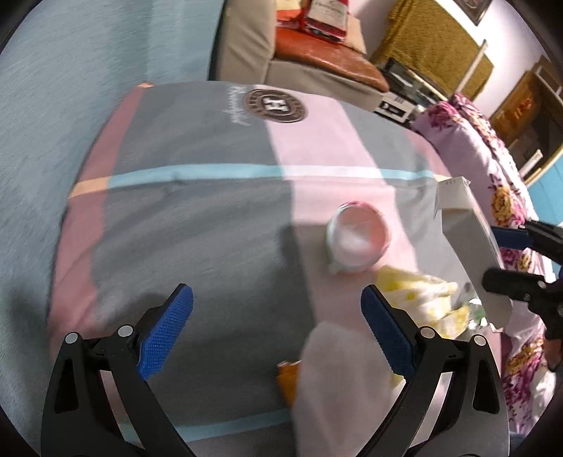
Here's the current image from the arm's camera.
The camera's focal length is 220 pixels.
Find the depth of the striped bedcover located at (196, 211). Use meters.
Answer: about 0.155 m
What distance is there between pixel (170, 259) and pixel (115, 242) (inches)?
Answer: about 1.8 in
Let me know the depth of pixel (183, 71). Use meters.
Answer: about 0.437 m
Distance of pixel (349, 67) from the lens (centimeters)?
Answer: about 78.9 cm
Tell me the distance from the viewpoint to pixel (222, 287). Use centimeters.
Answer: about 13.8 cm
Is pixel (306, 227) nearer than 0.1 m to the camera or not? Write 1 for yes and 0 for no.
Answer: 0
